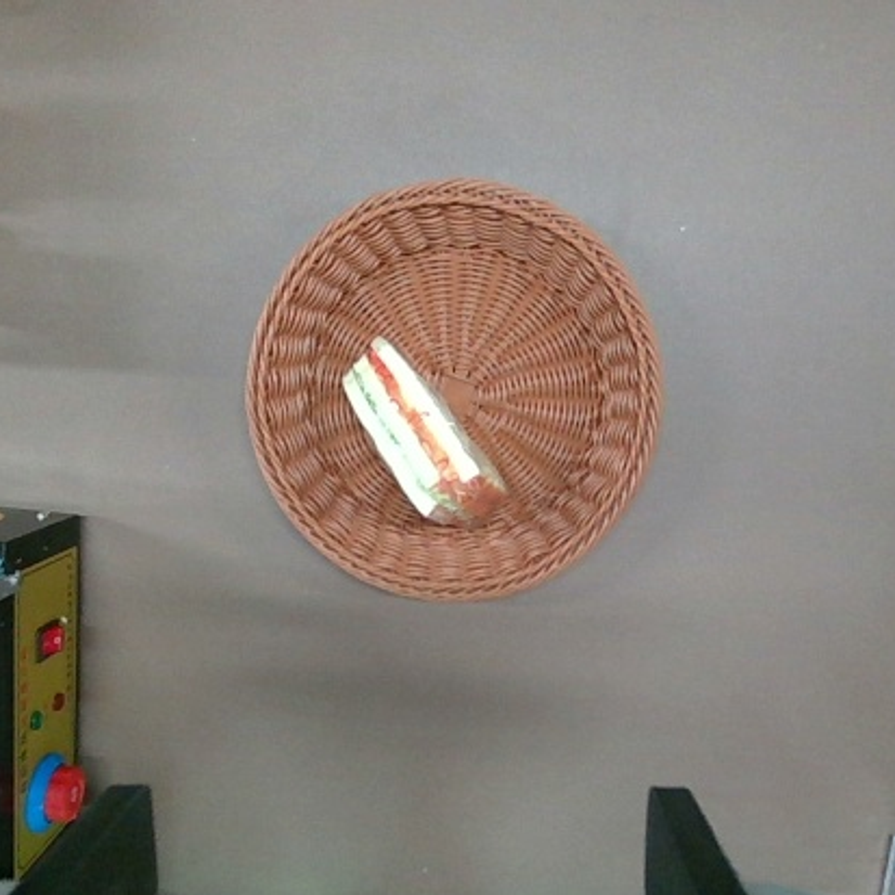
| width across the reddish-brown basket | 29 centimeters |
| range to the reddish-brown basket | 62 centimeters |
